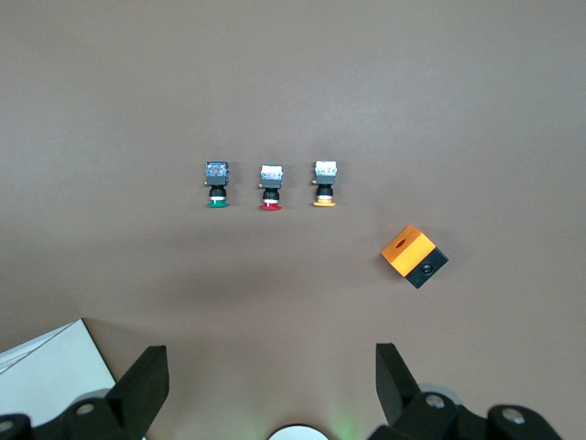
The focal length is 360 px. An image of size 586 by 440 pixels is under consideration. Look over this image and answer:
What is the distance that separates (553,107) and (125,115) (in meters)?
0.735

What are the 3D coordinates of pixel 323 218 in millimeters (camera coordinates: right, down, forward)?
(51, -5, 639)

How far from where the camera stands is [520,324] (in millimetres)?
665

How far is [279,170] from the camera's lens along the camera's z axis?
0.599 metres

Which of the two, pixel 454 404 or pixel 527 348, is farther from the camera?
pixel 527 348

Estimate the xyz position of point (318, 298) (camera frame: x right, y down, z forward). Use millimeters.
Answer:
(43, 144, 665)

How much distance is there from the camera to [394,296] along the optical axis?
0.661 m

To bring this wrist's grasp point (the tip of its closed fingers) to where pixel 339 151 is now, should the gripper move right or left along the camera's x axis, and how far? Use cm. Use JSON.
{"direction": "right", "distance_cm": 8.7}

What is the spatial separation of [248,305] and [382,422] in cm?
36.1

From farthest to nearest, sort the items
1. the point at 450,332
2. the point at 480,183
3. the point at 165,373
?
the point at 450,332 → the point at 480,183 → the point at 165,373

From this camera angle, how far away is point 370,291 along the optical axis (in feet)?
2.166

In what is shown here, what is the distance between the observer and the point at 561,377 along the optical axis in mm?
682

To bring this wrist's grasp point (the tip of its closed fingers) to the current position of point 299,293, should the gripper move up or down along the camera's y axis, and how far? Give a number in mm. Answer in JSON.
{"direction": "down", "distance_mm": 75}

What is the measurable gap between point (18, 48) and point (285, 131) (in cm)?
47.3

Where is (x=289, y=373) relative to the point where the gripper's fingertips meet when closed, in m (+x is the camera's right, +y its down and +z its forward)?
(0.000, 0.238, 0.528)

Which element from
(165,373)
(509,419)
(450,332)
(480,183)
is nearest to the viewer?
(509,419)

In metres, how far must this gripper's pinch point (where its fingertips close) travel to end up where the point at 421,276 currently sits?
0.467

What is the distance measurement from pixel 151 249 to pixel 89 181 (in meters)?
0.164

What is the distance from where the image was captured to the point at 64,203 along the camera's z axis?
641mm

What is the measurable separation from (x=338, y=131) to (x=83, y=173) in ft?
1.508

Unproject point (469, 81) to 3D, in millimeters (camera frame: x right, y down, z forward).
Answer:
(294, -237, 593)

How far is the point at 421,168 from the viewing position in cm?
61.9

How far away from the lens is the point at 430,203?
0.630 meters

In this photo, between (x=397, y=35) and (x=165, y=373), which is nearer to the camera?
(x=165, y=373)

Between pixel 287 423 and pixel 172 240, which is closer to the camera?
pixel 172 240

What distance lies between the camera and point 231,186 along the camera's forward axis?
63.1 centimetres

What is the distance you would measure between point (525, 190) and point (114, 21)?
2.503ft
